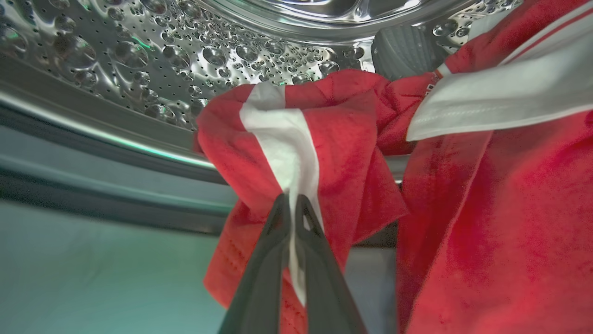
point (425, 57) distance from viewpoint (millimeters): 235
